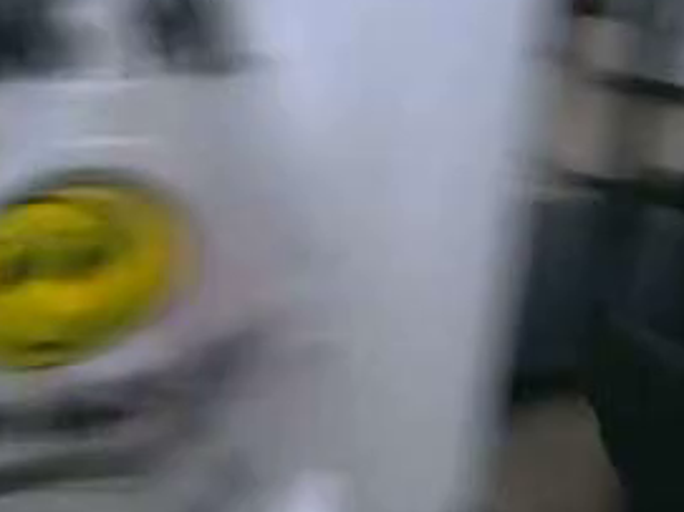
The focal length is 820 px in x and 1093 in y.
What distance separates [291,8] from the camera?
49.7 centimetres

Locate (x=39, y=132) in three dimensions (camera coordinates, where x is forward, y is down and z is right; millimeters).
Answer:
(354, -42, -136)

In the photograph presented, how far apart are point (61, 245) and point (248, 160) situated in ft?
0.333

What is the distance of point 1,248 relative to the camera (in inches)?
13.70

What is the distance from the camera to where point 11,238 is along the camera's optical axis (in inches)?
13.81

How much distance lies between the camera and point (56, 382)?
1.216ft

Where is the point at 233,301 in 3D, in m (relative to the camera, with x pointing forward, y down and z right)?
(0.427, 0.018, -0.058)

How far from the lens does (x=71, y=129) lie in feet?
1.177

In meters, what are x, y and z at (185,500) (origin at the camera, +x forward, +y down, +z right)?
(0.438, 0.101, -0.086)

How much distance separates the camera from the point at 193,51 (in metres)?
0.376

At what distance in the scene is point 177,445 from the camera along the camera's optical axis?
42.4 cm

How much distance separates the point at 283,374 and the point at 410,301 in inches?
9.52

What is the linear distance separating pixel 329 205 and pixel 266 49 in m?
0.114

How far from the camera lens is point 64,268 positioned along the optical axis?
0.365 m

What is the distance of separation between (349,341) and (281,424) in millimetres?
158

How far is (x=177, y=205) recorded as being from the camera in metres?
0.388
